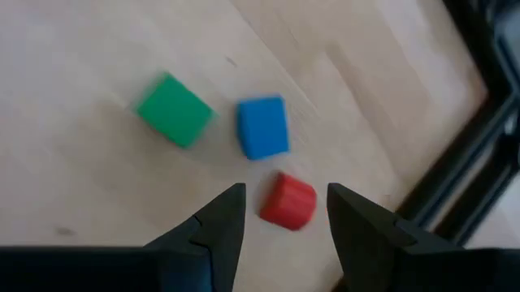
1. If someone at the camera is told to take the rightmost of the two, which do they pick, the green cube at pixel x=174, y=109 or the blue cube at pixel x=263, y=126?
The blue cube
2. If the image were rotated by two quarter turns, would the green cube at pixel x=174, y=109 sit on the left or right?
Right
